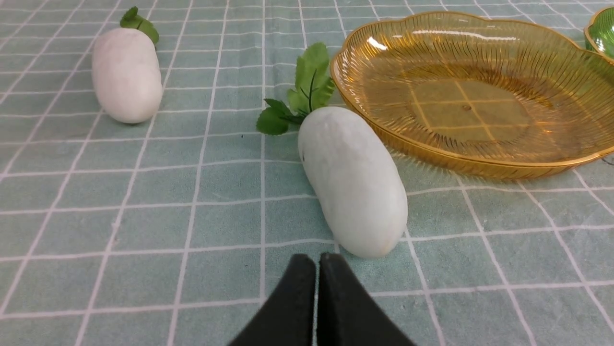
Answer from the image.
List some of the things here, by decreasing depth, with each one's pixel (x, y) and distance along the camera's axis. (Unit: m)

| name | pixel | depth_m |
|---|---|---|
| amber plastic tray | [463, 93] | 0.400 |
| white radish | [126, 78] | 0.344 |
| white radish | [358, 185] | 0.244 |

